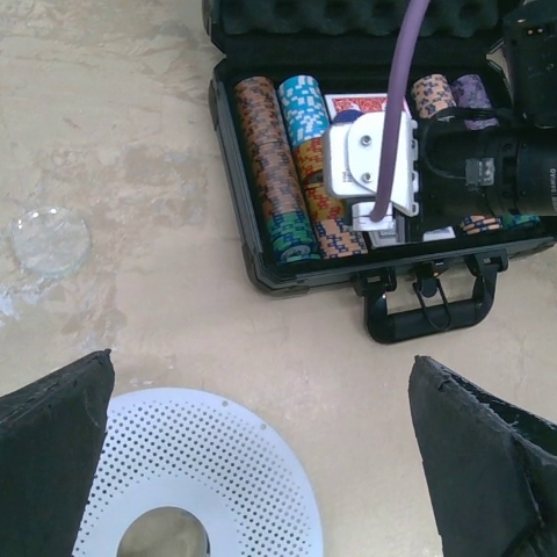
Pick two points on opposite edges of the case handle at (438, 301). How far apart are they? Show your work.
Real span ≈ 5.9 cm
Edges: (431, 267), (445, 331)
Span in the image = sqrt((445 - 431)^2 + (331 - 267)^2) = 66 px
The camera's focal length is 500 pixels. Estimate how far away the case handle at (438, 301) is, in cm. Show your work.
Depth = focal length * real span / span in the image = 500 * 5.9 / 66 = 44.7 cm
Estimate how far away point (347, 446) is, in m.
0.411
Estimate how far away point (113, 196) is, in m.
0.424
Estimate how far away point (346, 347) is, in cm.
43.8
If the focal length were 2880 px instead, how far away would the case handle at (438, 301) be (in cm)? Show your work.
Depth = focal length * real span / span in the image = 2880 * 5.9 / 66 = 257.5 cm
